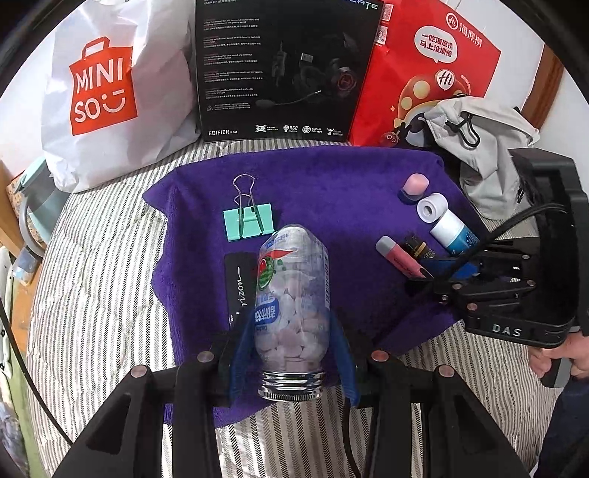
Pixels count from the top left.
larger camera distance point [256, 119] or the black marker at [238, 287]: Point [256, 119].
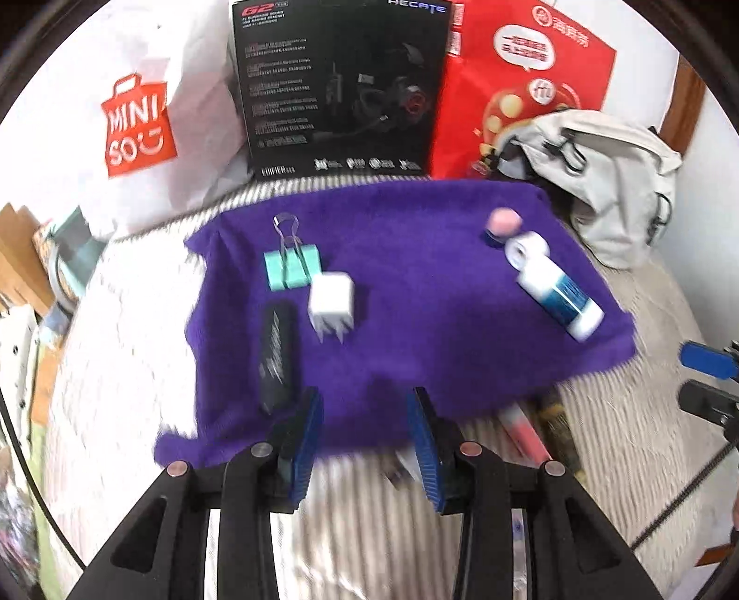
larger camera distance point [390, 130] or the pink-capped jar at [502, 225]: Point [390, 130].
